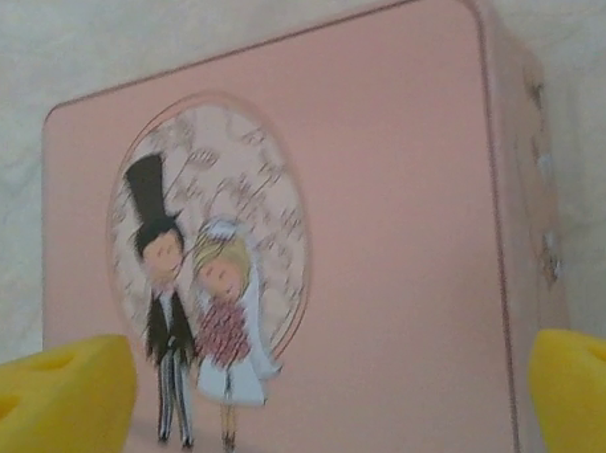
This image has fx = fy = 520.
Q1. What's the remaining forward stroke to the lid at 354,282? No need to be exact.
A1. 7 cm

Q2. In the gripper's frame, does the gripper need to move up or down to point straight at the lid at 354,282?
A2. down

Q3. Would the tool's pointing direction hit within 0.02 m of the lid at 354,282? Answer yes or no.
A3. no

